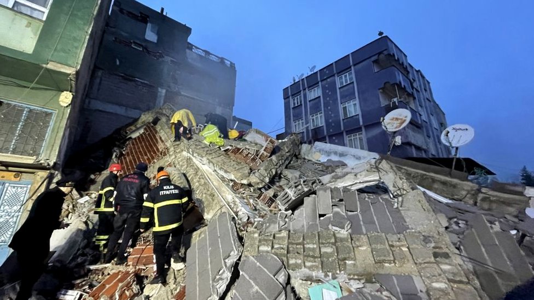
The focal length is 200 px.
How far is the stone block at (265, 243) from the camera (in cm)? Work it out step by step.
Edge pixels: (267, 233), (267, 252)
Real size ≈ 27.2 cm
Size in pixels = 252 - 233 = 19 px
Distance = focal length · real size / size in pixels = 200 · 27.2 / 19 = 286.3 cm
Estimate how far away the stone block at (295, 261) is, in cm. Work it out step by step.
Edge pixels: (286, 263), (303, 263)
Real size ≈ 22.3 cm
Size in pixels = 303 - 286 = 17 px
Distance = focal length · real size / size in pixels = 200 · 22.3 / 17 = 262.4 cm
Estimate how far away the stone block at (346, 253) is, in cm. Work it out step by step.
Edge pixels: (336, 251), (353, 251)
Real size ≈ 22.5 cm
Size in pixels = 353 - 336 = 17 px
Distance = focal length · real size / size in pixels = 200 · 22.5 / 17 = 264.7 cm
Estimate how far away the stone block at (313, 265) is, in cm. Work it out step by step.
Edge pixels: (304, 264), (320, 264)
Real size ≈ 21.5 cm
Size in pixels = 320 - 304 = 16 px
Distance = focal length · real size / size in pixels = 200 · 21.5 / 16 = 268.8 cm
